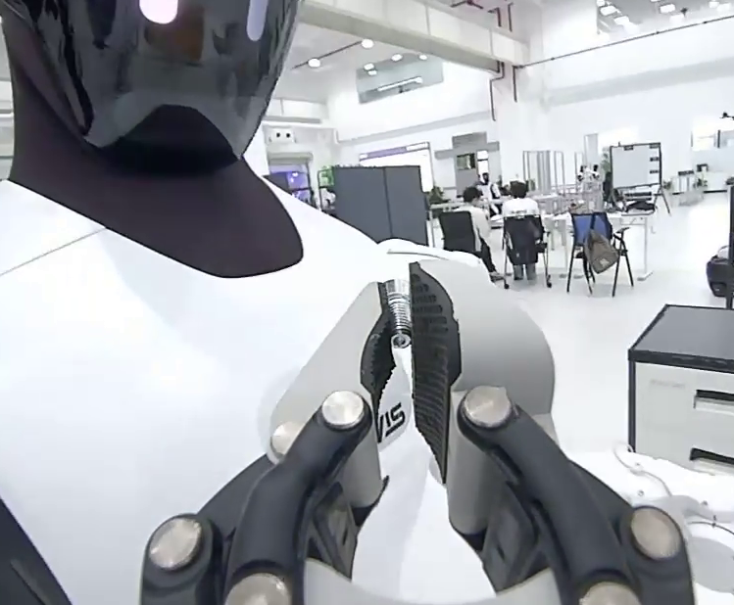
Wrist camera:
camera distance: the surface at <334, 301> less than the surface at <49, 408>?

no

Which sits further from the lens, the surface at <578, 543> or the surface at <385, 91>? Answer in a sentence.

The surface at <385, 91> is the more distant one.

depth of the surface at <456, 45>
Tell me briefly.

6.55m from the camera.

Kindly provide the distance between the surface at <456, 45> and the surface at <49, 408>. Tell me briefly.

Approximately 7.48m.

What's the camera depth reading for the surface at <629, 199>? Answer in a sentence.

I'd say 5.68m.

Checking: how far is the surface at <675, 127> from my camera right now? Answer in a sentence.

I'd say 5.95m.

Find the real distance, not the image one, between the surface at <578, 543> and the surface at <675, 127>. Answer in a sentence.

They're about 7.68m apart.

